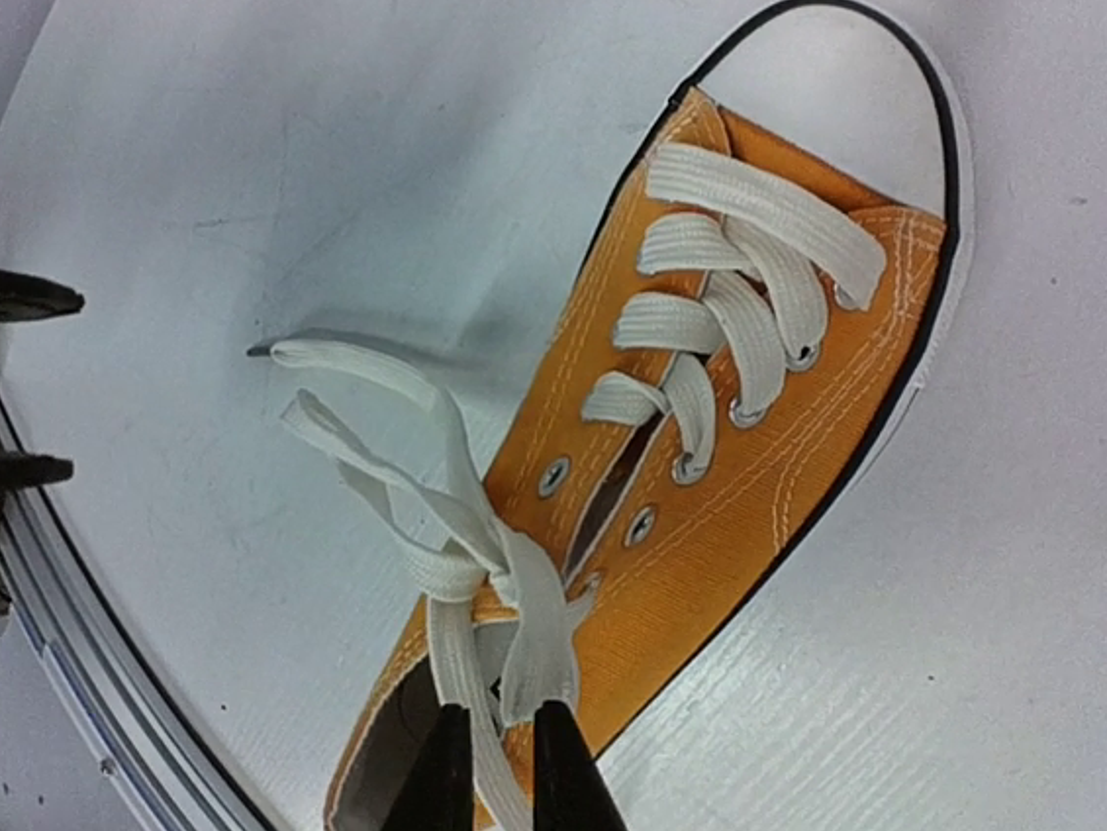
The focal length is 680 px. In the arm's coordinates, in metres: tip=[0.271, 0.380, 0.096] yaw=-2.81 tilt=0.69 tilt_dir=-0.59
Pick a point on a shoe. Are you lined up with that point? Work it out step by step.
Shoe: pixel (751, 326)
Going straight down, the gripper lands at: (573, 677)
Error right in the picture ≈ 0.030 m
Error up in the picture ≈ 0.065 m
Picture right, in the arm's axes = (cos(yaw), sin(yaw)) = (cos(-2.81), sin(-2.81)) = (-0.946, -0.326)
Picture up, in the arm's axes = (-sin(yaw), cos(yaw)) = (0.326, -0.946)
Move = error right * picture right + error up * picture up = 0.030 * (-0.946, -0.326) + 0.065 * (0.326, -0.946) = (-0.007, -0.071) m
Target = tip + move = (0.271, 0.380) + (-0.007, -0.071) = (0.264, 0.309) m
Length of the move = sqrt((-0.007)^2 + (-0.071)^2) = 0.071 m
Lined up (within 0.02 m)? 0.071 >= 0.02, so no
